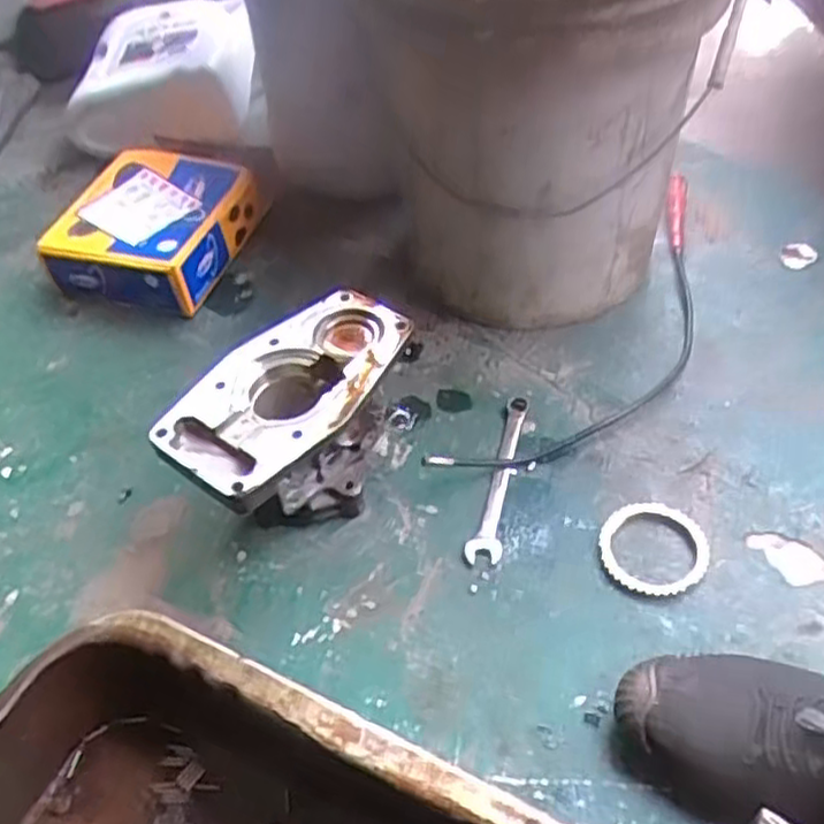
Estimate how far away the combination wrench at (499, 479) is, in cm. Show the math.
Opposite edges: (516, 396), (474, 565)
True size across the view ≈ 14.4 cm
Size in the image = sqrt((516 - 474)^2 + (565 - 396)^2) = 174 px
Focal length ≈ 830 px
Distance from the camera = focal length * true size / size in the image = 830 * 14.4 / 174 = 68.7 cm
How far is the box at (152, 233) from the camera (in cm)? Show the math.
Opposite edges: (37, 253), (269, 202)
True size across the view ≈ 24.9 cm
Size in the image = sqrt((269 - 37)^2 + (253 - 202)^2) = 238 px
Distance from the camera = focal length * true size / size in the image = 830 * 24.9 / 238 = 86.8 cm
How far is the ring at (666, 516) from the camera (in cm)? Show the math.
Opposite edges: (598, 550), (710, 550)
True size across the view ≈ 8.5 cm
Size in the image = 710 - 598 = 112 px
Distance from the camera = focal length * true size / size in the image = 830 * 8.5 / 112 = 63.0 cm
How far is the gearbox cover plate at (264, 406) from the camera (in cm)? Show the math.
Opposite edges: (337, 289), (265, 523)
True size across the view ≈ 19.4 cm
Size in the image = sqrt((337 - 265)^2 + (523 - 289)^2) = 245 px
Distance from the camera = focal length * true size / size in the image = 830 * 19.4 / 245 = 65.7 cm
